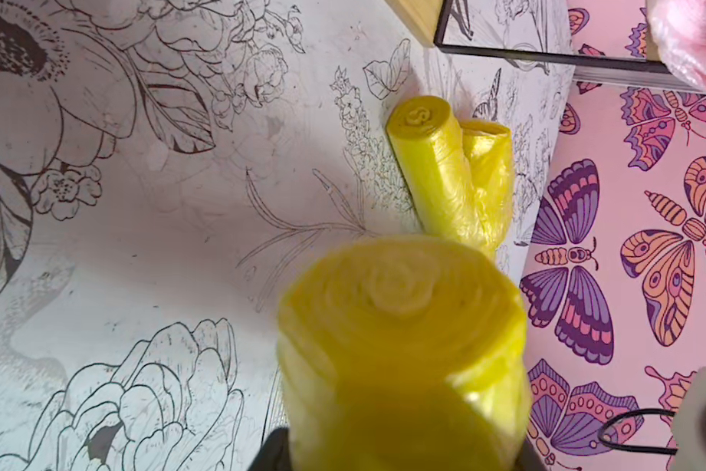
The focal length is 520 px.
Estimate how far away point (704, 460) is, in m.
0.177
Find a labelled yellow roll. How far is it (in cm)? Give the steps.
Position in the image: (427, 140)
Opposite edges: (408, 187), (469, 166)
Apparent size = sqrt((469 - 408)^2 + (187 - 166)^2) = 65 px
Actual size: about 5.0 cm
Depth = focal length * actual size / apparent size = 520 * 5.0 / 65 = 40.0 cm
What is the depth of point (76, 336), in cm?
20.1
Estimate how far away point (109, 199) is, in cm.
20.4
